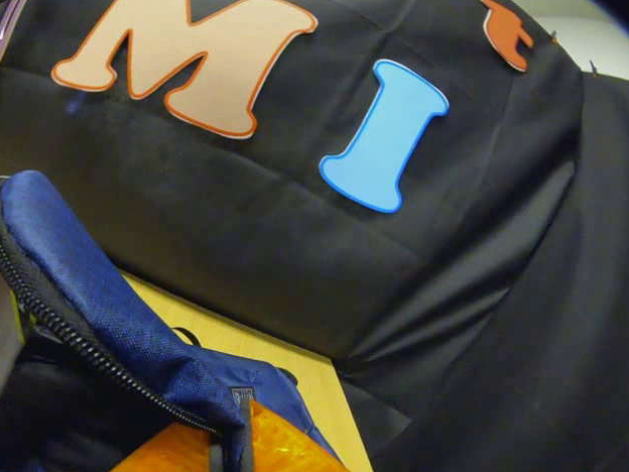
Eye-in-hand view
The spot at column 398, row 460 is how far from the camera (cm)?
67.5 centimetres
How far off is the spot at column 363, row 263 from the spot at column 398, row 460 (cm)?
66.1 centimetres
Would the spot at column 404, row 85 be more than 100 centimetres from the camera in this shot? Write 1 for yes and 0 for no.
0
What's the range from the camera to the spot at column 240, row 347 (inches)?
21.0 inches
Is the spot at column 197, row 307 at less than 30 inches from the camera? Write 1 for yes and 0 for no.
1
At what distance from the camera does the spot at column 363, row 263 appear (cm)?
60.5 centimetres
